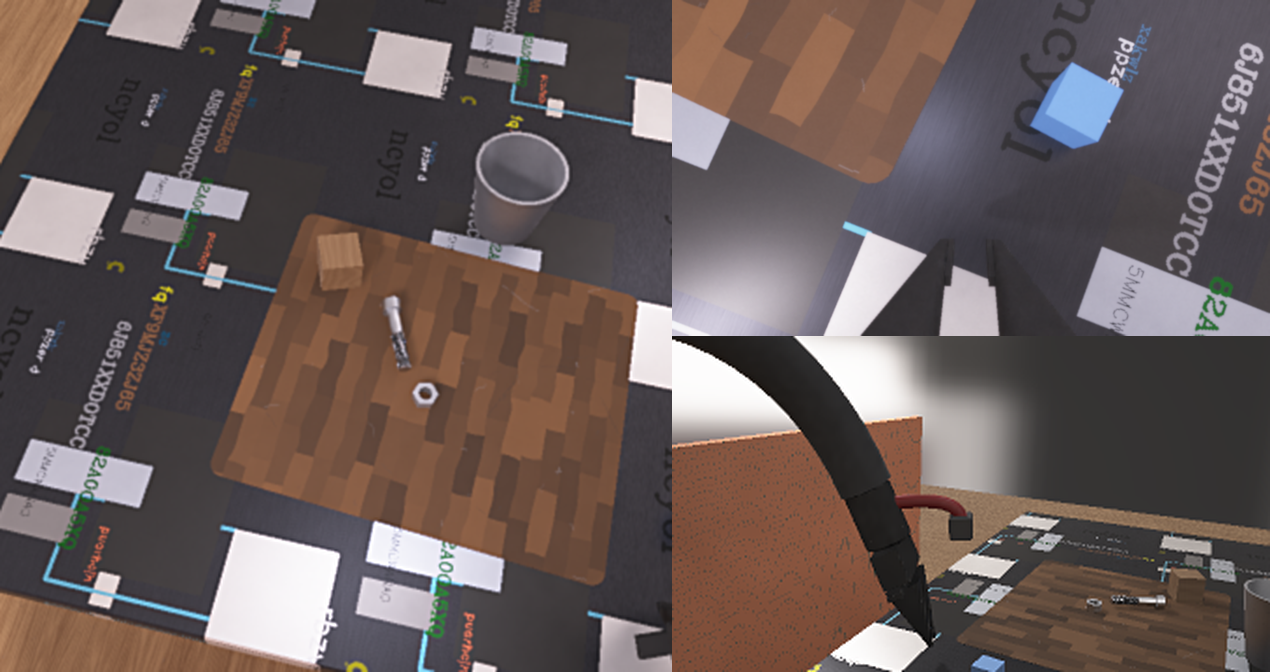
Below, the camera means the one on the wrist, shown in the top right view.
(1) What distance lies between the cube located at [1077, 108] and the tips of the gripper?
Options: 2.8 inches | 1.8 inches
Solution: 2.8 inches
